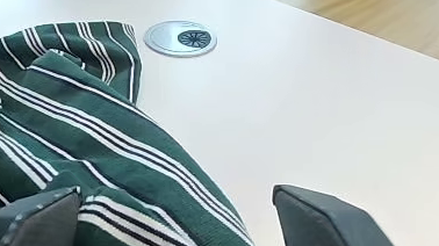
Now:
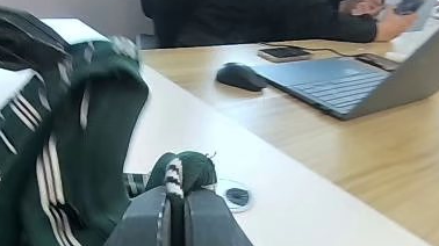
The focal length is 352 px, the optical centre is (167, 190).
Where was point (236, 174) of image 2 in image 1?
[192, 17]
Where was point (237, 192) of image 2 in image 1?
[194, 34]
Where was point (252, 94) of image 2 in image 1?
out of view
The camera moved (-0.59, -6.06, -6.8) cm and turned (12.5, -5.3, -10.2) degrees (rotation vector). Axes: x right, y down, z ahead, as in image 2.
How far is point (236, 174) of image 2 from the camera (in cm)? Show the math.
Match in image 1: (192, 17)
Lens distortion: small
Corrected for the turn = (192, 17) rotated by (-12.5, 5.3, 10.2) degrees = (244, 112)
Parallax in y = 112 − 174 = -62 px
Pixels from centre = 112 − 190 = -78 px
Depth = (focal length × move down − pixels from centre × move ahead) ÷ parallax = (352 × (-6.06) − (-78) × (-6.8)) ÷ (-62) = (-2133.12 − 530.4) ÷ (-62) = -2663.52 ÷ (-62) = 43.0 cm
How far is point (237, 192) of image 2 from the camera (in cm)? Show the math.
Match in image 1: (194, 34)
Lens distortion: small
Corrected for the turn = (194, 34) rotated by (-12.5, 5.3, 10.2) degrees = (243, 127)
Parallax in y = 127 − 192 = -65 px
Pixels from centre = 127 − 190 = -63 px
Depth = (focal length × move down − pixels from centre × move ahead) ÷ parallax = (352 × (-6.06) − (-63) × (-6.8)) ÷ (-65) = (-2133.12 − 428.4) ÷ (-65) = -2561.52 ÷ (-65) = 39.4 cm
